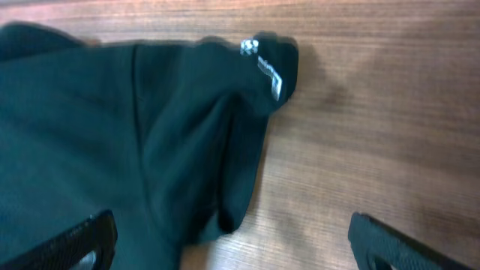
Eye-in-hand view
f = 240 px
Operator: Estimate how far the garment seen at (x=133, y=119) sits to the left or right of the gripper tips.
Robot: left by 0.078 metres
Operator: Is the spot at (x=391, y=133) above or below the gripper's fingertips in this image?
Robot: above
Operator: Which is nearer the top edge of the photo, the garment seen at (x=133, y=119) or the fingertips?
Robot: the garment seen at (x=133, y=119)
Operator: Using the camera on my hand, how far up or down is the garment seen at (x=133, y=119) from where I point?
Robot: up by 0.006 metres
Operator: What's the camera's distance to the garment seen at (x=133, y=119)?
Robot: 0.180 metres
